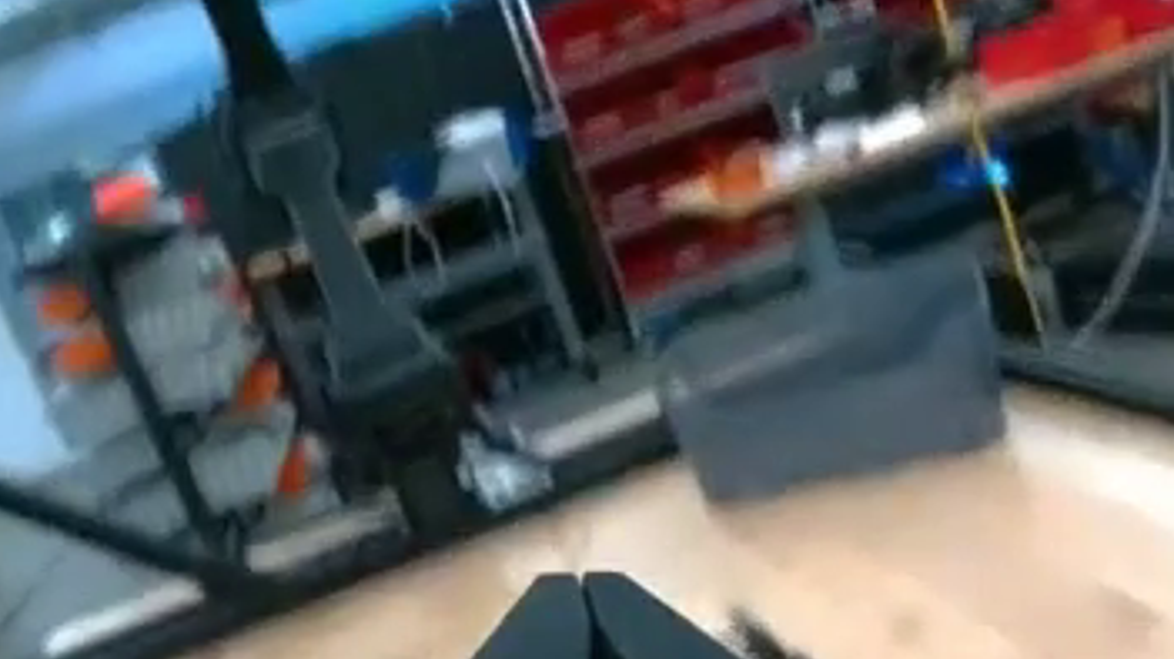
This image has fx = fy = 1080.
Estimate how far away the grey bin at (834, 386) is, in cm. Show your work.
Physical span ~ 17.7 cm
Edge pixels: (668, 413), (994, 338)
Span in pixels = sqrt((994 - 668)**2 + (413 - 338)**2) = 335 px
Distance = focal length * physical span / span in pixels = 1080 * 17.7 / 335 = 57.1 cm
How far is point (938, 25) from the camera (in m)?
2.747
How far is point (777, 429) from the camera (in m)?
0.611
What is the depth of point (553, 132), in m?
4.092
